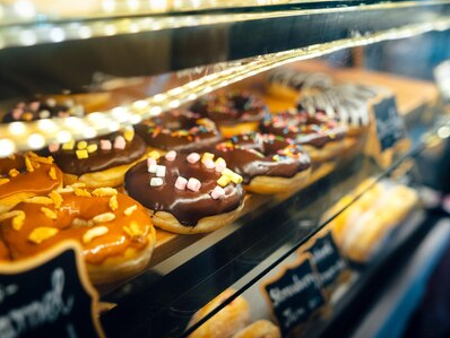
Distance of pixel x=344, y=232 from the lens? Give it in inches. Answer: 25.3 inches.
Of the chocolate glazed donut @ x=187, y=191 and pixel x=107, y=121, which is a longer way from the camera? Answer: The chocolate glazed donut @ x=187, y=191.
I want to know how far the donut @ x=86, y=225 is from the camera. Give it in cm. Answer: 39.2 centimeters.
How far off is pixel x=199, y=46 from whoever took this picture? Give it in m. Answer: 0.358 meters.
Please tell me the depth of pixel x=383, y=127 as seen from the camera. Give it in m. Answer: 0.585 meters.
